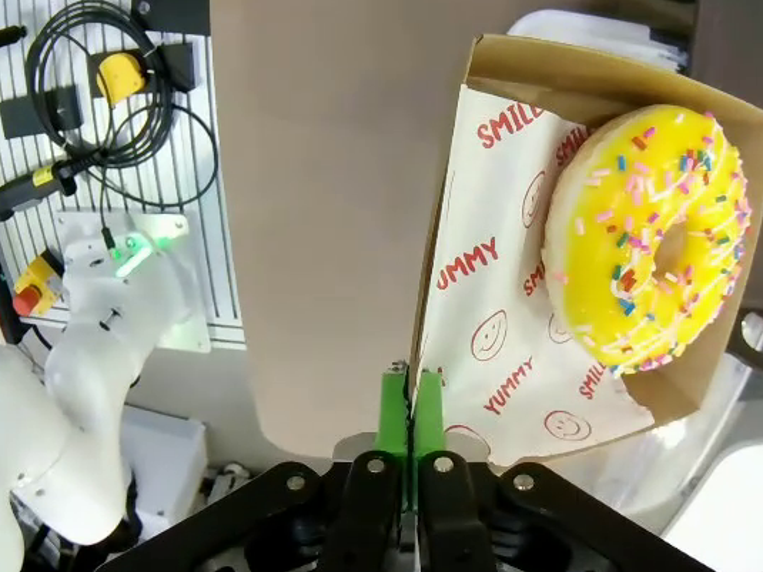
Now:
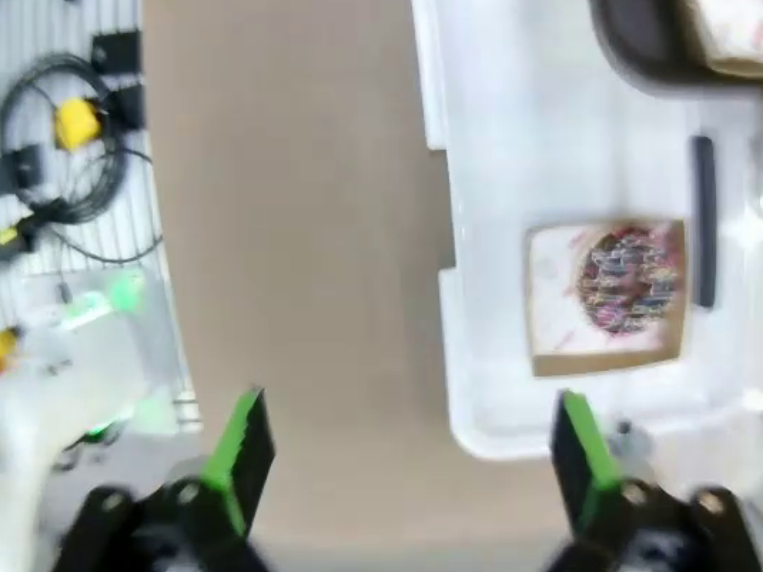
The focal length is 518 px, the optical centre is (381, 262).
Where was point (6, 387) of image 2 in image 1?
[75, 350]
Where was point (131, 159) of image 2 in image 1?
[177, 114]
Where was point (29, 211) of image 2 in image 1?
[65, 155]
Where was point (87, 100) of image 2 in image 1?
[128, 52]
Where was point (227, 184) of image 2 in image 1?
[291, 192]
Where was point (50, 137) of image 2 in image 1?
[86, 85]
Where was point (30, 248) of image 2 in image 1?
[67, 191]
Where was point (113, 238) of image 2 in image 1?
[155, 185]
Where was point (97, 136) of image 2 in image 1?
[140, 89]
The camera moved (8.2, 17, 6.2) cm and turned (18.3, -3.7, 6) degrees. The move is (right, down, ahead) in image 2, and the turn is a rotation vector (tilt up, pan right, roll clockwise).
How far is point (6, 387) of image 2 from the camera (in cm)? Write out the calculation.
Same point in image 1: (75, 350)
Lens distortion: too large to triangulate
Estimated depth ~ 41.4 cm
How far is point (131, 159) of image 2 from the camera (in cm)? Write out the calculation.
Same point in image 1: (177, 114)
Lens distortion: too large to triangulate
Estimated depth ~ 59.4 cm
